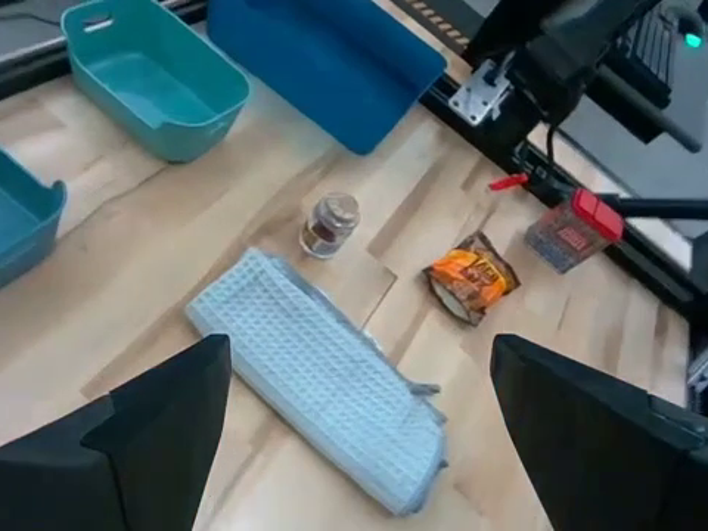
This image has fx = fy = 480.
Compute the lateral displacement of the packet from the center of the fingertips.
It comes to 14.6cm right.

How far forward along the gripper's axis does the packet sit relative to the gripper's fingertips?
Around 36.9cm to go.

